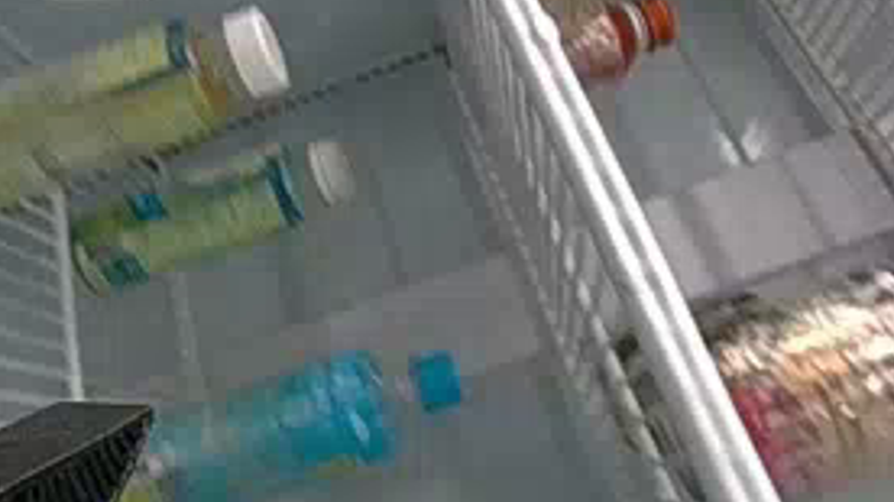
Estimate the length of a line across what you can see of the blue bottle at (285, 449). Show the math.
Real size: about 5.8 cm
Edges: (264, 384), (299, 488)
Size in pixels = sqrt((299 - 264)^2 + (488 - 384)^2) = 110 px
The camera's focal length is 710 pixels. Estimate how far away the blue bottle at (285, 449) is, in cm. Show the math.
Depth = focal length * real size / size in pixels = 710 * 5.8 / 110 = 37.4 cm
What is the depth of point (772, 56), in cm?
60.2
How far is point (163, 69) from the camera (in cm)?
32.2
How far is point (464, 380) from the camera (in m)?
0.54
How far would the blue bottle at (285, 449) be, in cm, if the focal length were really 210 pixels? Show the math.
Depth = focal length * real size / size in pixels = 210 * 5.8 / 110 = 11.1 cm
